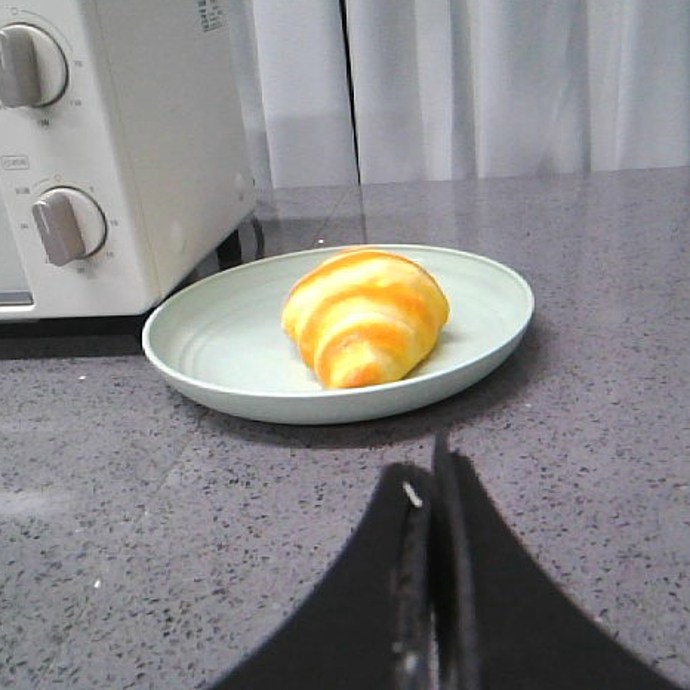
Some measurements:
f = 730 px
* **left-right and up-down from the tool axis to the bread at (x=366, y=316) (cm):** 3 left and 4 down
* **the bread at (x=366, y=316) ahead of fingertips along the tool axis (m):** 0.21
